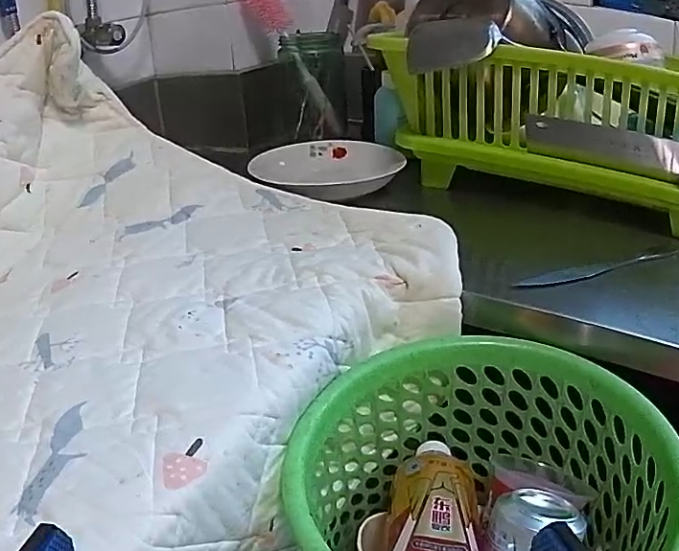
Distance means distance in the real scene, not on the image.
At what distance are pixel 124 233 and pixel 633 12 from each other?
2.501 ft

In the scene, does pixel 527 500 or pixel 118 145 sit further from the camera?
pixel 118 145

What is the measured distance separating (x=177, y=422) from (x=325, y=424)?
0.107 metres

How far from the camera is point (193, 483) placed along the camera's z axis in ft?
0.962

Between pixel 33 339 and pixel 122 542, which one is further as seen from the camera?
pixel 33 339

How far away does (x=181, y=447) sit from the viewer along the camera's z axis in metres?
0.311

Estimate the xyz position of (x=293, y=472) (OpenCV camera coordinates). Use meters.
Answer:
(-0.027, 0.119, 0.341)

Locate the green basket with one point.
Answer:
[492, 482]

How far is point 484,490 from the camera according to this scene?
0.496 metres

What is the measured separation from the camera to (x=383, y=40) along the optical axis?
0.613m

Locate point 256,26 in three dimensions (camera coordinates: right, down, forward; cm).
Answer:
(-11.9, -38.5, 84.1)

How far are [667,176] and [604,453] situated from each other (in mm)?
298

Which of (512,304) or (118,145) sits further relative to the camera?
(118,145)

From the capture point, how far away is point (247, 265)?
1.633ft

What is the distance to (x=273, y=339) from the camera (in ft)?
1.313

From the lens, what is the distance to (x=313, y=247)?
0.527 m

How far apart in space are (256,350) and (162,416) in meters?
0.083

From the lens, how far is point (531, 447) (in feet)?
1.539
